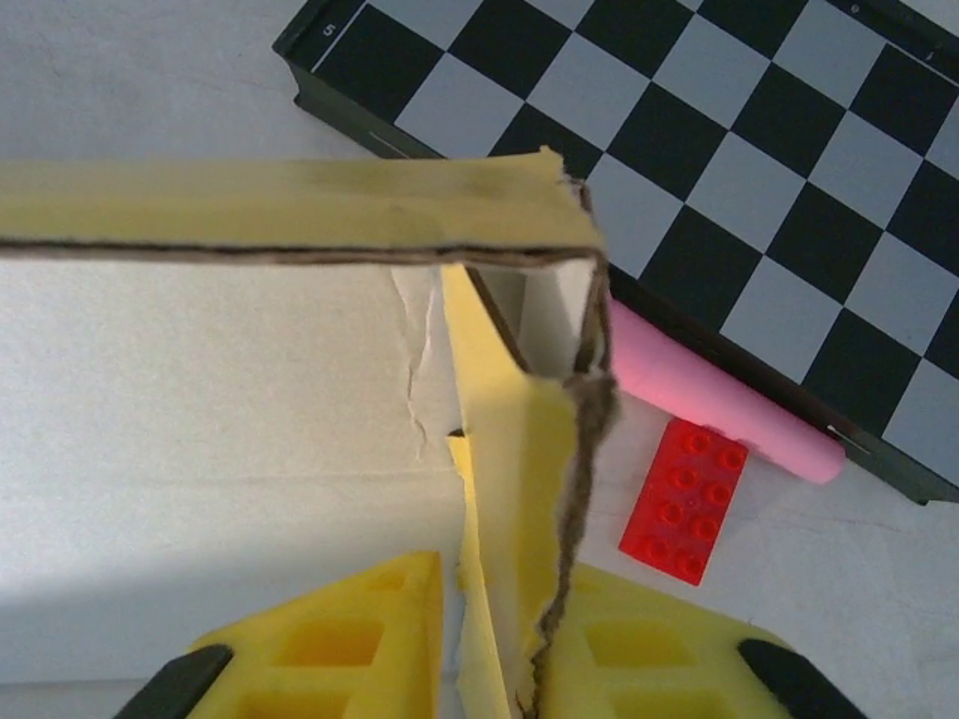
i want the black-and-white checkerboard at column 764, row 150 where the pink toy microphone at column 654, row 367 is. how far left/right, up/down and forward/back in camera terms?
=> 2.0 inches to the left, then 3.7 inches down, then 0.3 inches back
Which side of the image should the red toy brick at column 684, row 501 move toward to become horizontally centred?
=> left
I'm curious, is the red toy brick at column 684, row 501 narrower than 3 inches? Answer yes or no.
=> yes
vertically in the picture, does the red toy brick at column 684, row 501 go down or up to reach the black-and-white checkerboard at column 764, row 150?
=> up
